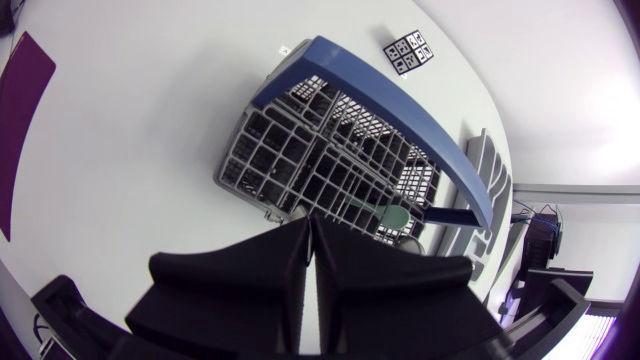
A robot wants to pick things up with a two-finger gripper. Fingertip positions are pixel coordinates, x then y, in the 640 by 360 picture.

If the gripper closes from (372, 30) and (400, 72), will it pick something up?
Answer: No

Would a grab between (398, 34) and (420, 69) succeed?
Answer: Yes

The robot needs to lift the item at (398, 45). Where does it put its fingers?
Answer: [[397, 33], [419, 71]]

